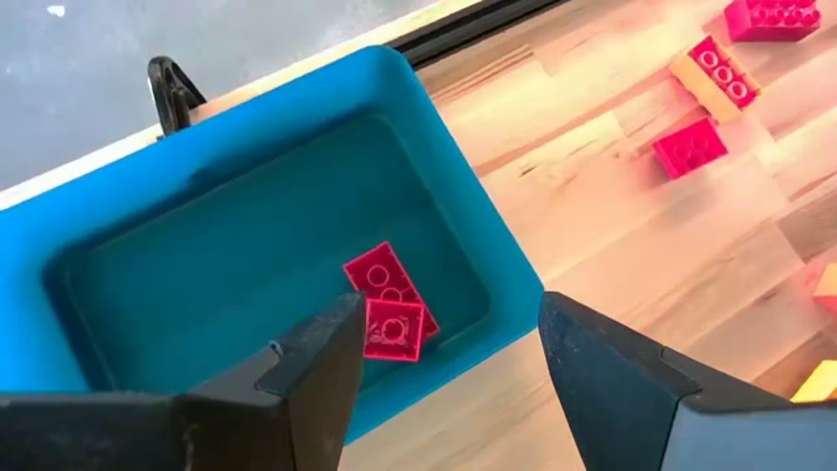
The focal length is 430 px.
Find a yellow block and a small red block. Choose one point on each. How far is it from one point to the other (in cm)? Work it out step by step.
Yellow block: pixel (684, 67), depth ≈ 32.7 cm
Small red block: pixel (689, 148), depth ≈ 30.6 cm
Offset in the image plane ≈ 6.8 cm
Depth offset = 32.7 − 30.6 = 2.1 cm
Straight-line distance = √(offset in the image plane² + depth offset²) = √(6.8² + 2.1²) = 7.1 cm
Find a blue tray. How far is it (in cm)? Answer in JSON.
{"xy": [173, 257], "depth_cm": 27.6}
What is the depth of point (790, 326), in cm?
31.1
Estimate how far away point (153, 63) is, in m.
0.259
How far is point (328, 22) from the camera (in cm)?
129.5
